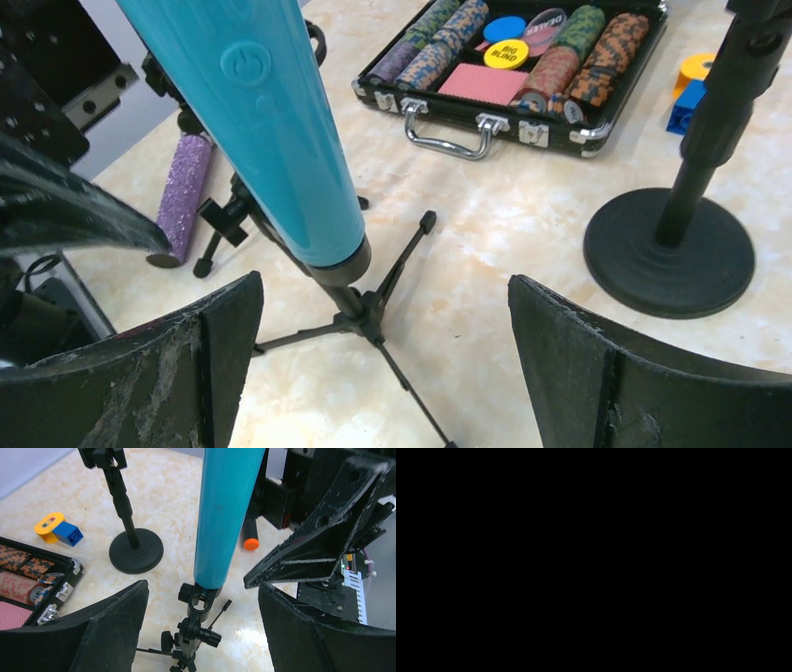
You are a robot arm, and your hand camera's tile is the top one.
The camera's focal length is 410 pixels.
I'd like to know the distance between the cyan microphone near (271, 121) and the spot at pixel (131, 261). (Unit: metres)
0.479 m.
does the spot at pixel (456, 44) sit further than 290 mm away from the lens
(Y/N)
Y.
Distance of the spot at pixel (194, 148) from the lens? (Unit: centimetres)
51.7 cm.
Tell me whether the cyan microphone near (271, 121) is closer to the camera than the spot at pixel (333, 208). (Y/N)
Y.
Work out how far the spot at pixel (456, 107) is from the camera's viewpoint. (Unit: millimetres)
417 mm.
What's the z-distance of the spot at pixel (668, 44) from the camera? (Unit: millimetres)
437 mm.
